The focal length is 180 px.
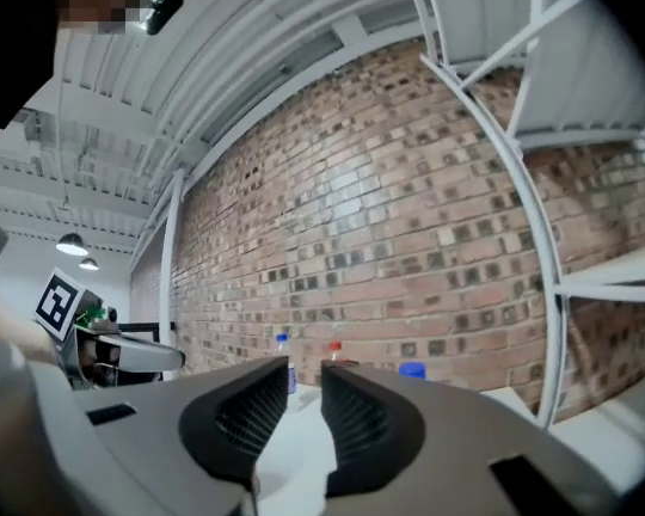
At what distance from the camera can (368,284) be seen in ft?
1.902

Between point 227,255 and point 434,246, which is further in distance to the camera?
point 227,255

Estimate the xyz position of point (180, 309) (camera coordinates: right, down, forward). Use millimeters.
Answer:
(-1281, 465, 1314)

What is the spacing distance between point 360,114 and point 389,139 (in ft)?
0.744

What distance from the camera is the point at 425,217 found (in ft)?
1.721

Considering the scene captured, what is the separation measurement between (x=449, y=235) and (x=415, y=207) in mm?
139

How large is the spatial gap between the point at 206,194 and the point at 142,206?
8.185 ft

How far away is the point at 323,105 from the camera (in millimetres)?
824

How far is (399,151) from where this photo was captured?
59.4 centimetres

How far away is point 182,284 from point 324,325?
149.1 centimetres

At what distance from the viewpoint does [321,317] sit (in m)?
0.638

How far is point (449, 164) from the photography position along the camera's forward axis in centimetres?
50.3

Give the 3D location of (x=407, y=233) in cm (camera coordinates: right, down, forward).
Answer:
(26.9, -7.8, 54.8)

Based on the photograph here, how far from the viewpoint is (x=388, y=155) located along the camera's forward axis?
0.613 metres

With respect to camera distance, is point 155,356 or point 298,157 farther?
point 298,157

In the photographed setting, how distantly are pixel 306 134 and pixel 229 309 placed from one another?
1046 mm

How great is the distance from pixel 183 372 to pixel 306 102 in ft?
7.575

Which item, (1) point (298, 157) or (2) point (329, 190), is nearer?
(2) point (329, 190)

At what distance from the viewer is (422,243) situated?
521 millimetres

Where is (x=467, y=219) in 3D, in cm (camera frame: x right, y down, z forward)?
(43.2, -11.9, 46.3)

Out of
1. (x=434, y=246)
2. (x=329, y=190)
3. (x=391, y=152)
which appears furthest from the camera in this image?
(x=329, y=190)

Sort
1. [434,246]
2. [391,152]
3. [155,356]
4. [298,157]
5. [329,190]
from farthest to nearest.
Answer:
[298,157], [329,190], [391,152], [434,246], [155,356]

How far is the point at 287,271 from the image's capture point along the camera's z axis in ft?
2.474
